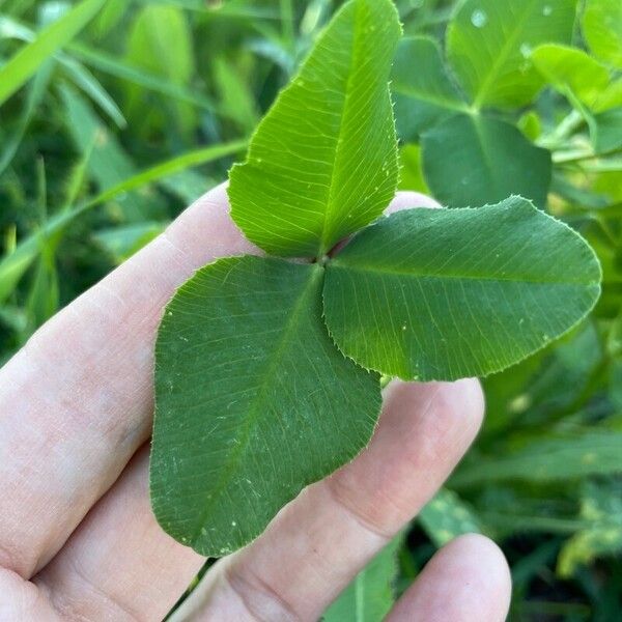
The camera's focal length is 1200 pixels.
Am I right that the pointed leaflet at column 250, row 401 is wider than 2 centimetres? Return a boolean.
True
